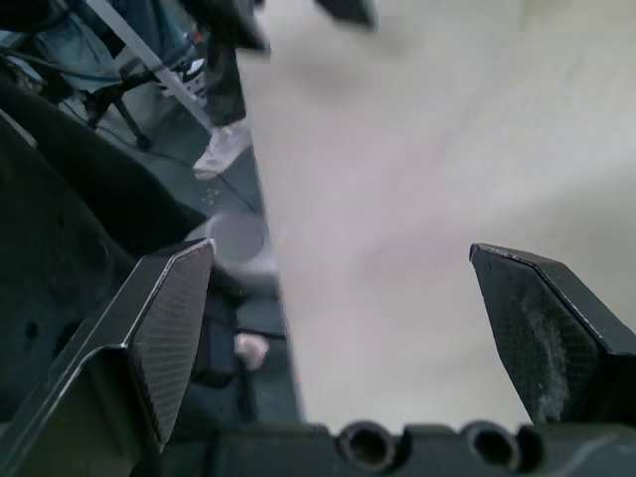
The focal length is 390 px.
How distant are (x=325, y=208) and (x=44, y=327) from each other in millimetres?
161

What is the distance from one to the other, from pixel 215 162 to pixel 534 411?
1359 millimetres

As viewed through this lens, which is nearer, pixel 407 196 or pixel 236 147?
pixel 407 196

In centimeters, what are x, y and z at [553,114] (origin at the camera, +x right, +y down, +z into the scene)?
(11.9, -6.4, 19.8)

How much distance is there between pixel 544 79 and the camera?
0.209m

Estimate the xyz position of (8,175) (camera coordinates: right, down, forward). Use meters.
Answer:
(-0.155, -0.031, 0.191)

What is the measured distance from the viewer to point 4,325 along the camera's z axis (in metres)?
0.174

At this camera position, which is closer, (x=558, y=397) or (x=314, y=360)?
(x=558, y=397)

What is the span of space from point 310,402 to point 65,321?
0.139 meters

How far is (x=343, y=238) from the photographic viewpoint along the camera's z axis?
219mm

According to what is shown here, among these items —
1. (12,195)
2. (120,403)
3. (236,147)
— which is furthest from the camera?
(236,147)

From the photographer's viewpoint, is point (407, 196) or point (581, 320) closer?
point (581, 320)

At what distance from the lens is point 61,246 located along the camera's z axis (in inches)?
8.56

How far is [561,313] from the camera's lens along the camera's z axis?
67 mm

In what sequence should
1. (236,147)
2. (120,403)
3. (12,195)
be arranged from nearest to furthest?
(120,403), (12,195), (236,147)

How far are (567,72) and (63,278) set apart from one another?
0.296m

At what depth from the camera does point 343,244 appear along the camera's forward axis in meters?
0.217

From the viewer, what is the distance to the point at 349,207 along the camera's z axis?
226 millimetres

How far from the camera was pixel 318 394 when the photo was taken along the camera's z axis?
7.42 inches

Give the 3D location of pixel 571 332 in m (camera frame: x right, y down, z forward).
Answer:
(0.043, 0.016, 0.065)

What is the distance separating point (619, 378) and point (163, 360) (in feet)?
0.249

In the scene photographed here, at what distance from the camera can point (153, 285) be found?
70 mm

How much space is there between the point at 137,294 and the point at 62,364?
0.015 m
